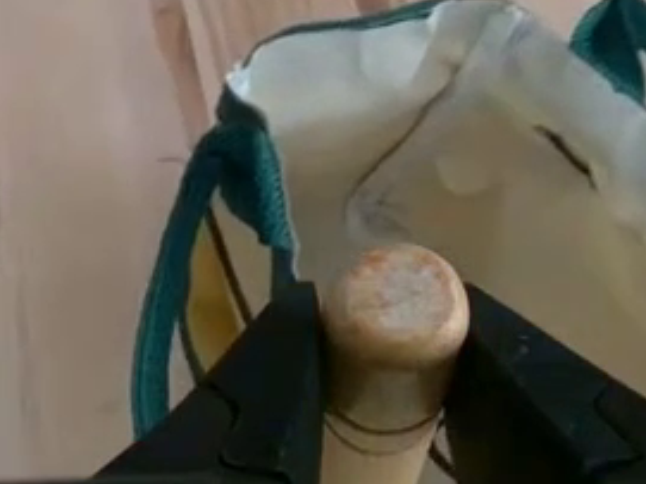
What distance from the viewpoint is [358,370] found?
9.0 centimetres

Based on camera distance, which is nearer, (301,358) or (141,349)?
(301,358)

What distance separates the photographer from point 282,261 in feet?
0.582

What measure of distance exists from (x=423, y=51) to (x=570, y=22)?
221mm

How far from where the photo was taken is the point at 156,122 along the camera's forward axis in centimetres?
35.1

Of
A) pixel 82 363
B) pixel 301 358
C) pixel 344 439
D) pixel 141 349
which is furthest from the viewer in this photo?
pixel 82 363

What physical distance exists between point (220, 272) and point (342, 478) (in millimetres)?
97

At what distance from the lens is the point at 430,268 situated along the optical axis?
9.1cm

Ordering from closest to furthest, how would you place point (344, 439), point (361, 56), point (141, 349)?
point (344, 439), point (141, 349), point (361, 56)

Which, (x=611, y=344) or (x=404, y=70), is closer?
(x=404, y=70)

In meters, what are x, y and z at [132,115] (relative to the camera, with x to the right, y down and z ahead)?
(-0.088, -0.058, 0.351)

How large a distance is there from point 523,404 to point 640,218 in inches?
6.92

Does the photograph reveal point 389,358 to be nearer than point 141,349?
Yes

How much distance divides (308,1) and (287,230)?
24.6cm

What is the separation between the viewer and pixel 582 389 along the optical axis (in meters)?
0.073

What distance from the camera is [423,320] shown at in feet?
0.289

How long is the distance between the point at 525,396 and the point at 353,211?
0.257 meters

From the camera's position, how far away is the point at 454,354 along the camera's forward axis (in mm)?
88

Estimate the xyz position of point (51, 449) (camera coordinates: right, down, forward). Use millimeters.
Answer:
(-101, 77, 293)

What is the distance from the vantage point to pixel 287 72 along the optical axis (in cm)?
20.7

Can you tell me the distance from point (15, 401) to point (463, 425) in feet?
0.819

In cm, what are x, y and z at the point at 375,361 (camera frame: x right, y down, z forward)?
(0.6, 1.3, 8.8)

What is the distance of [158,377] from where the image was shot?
187 millimetres
